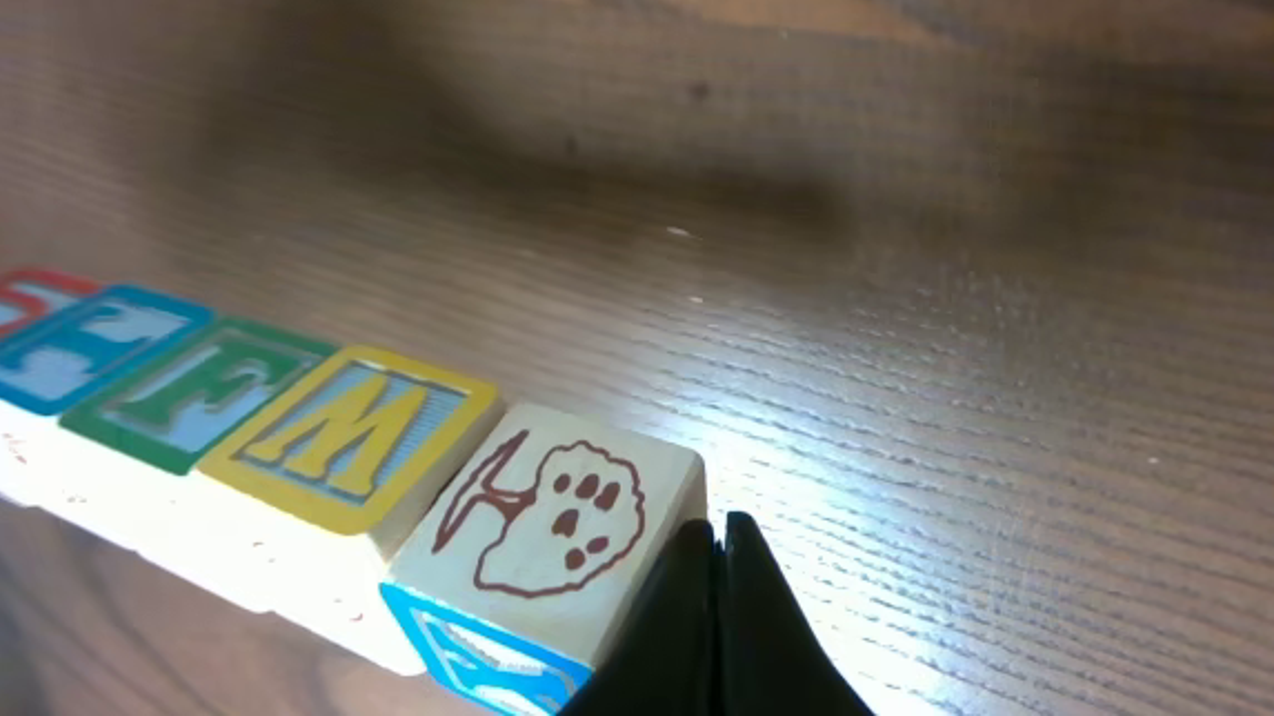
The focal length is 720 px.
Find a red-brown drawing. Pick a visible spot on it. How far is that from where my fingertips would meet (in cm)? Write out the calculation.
Where the fingertips would meet: at (694, 577), depth ~ 9.5 cm
Red-brown drawing: at (572, 530), depth ~ 9.3 cm
Forward = object depth - fingertip depth = 9.3 - 9.5 = -0.2 cm
Right of the fingertips ~ -1.6 cm
Down from the fingertips ~ -0.7 cm
Distance = sqrt(forward**2 + right**2 + down**2) = sqrt((-0.2)**2 + (-1.6)**2 + (-0.7)**2) = 1.8 cm
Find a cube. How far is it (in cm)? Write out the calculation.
Pixel: (339, 461)
Edges: (294, 618), (375, 350)
Span in the image = sqrt((375 - 294)**2 + (618 - 350)**2) = 280 px
True span ~ 4.3 cm
Distance from the camera = focal length * true span / span in the image = 720 * 4.3 / 280 = 11.1 cm
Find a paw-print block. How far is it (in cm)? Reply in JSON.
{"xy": [521, 563], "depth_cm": 9.0}
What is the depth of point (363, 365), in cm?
12.0
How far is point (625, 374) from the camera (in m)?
0.19
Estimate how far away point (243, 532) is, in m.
0.10
